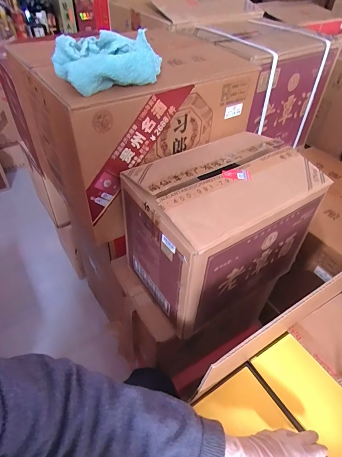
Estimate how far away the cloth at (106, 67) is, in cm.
47.3
